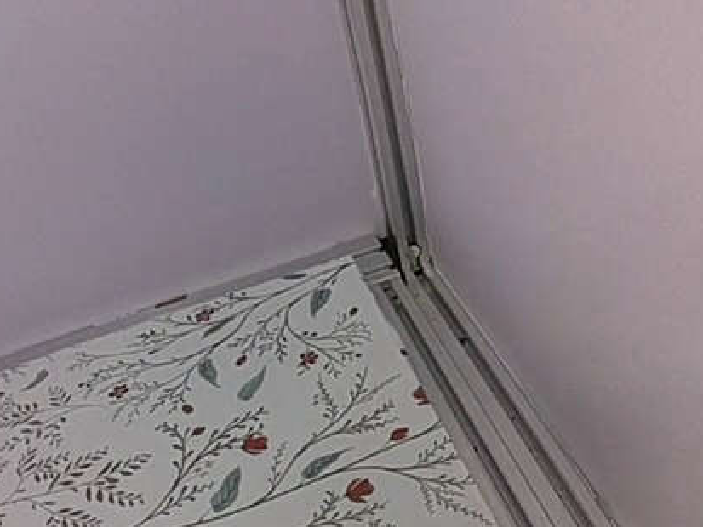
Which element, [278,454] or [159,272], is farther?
[159,272]

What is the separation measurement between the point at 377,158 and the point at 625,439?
31.4 cm

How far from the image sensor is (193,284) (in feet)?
1.627

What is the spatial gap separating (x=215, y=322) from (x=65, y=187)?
0.163 metres

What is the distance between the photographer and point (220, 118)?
434 millimetres

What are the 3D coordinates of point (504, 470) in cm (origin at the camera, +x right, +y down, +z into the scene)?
(8.0, 10.8, 28.4)

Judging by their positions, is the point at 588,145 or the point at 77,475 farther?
the point at 77,475

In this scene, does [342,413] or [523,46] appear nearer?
[523,46]

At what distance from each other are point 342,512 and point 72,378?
0.832ft

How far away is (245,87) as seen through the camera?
42.8 centimetres

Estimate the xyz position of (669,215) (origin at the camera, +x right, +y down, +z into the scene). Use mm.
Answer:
(105, -17, 173)

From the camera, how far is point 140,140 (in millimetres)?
423

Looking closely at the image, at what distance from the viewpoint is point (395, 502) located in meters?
0.281

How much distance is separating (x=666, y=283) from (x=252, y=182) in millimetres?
349

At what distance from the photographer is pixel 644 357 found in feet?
0.674

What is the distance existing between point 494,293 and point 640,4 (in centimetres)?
22.1

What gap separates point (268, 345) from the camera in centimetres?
40.3

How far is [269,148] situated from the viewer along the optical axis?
458mm

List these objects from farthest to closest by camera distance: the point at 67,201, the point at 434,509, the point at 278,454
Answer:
the point at 67,201, the point at 278,454, the point at 434,509

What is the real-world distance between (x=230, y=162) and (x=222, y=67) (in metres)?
0.078

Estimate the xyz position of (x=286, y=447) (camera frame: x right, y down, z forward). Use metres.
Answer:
(-0.038, 0.107, 0.325)

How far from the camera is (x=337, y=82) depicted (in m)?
0.446

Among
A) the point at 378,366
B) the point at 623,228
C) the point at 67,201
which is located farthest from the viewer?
the point at 67,201
